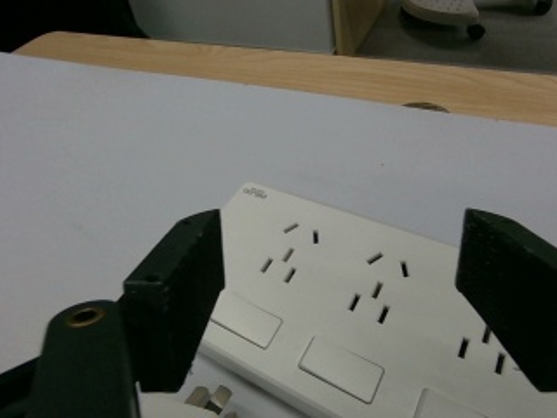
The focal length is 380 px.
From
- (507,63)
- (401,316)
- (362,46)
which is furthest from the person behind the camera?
(362,46)

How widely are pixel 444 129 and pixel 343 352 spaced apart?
0.173 metres

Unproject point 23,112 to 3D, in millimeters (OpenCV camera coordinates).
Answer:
(-237, -90, 370)

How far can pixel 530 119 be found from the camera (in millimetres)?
265

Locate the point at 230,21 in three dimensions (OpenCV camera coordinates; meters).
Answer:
(-0.182, -0.725, 1.478)

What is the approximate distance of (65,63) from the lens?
1.402ft

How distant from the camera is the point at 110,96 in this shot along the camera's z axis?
0.358 metres

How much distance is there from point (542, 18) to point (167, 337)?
192.6cm

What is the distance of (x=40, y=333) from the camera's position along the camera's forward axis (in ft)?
0.672

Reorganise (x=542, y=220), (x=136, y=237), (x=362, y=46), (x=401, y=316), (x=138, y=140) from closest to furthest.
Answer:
(x=401, y=316), (x=542, y=220), (x=136, y=237), (x=138, y=140), (x=362, y=46)

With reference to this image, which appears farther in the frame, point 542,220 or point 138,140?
point 138,140

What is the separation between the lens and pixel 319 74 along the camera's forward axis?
0.358 meters

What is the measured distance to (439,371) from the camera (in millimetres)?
129

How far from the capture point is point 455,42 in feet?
4.712

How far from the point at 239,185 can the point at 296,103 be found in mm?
92

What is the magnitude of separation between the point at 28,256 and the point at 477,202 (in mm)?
270

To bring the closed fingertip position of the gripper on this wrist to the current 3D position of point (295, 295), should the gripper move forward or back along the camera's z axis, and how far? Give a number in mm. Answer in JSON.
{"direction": "forward", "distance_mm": 49}

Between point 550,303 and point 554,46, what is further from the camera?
point 554,46

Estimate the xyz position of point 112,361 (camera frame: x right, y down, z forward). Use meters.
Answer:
(-0.022, 0.021, 0.053)

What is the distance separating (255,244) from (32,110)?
306mm

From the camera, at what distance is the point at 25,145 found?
331mm

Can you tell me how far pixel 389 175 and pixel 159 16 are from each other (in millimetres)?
1679

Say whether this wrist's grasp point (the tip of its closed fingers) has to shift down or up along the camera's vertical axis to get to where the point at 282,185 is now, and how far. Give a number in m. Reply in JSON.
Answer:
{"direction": "up", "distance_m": 0.023}

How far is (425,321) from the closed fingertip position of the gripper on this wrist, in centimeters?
6.1

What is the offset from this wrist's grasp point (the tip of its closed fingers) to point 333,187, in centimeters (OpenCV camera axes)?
(1.7, -2.2, 12.1)

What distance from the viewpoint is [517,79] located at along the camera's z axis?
0.299 m
